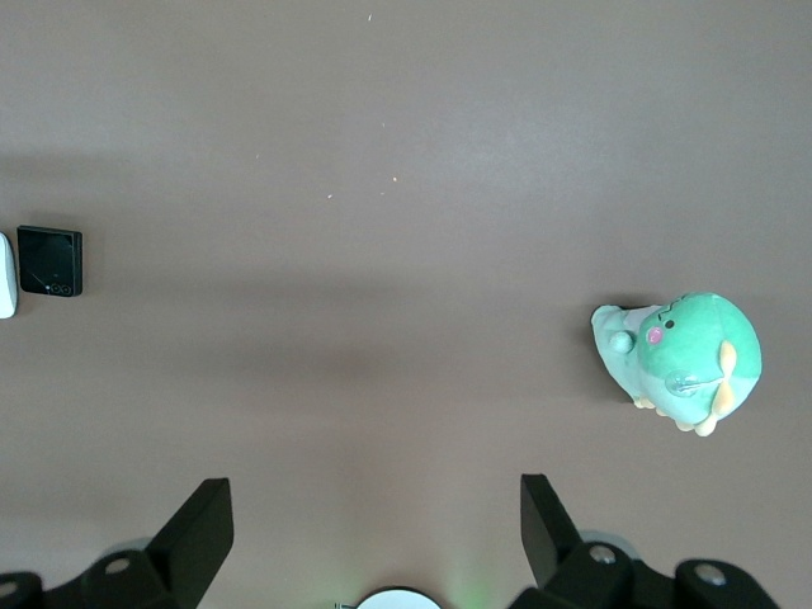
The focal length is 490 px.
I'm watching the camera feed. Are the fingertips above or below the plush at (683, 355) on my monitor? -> The fingertips appear below the plush at (683, 355) in the image.
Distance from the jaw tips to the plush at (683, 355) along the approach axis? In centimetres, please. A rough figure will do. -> About 27 centimetres.
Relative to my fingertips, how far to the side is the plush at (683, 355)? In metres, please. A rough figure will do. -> About 0.26 metres to the right, I think.
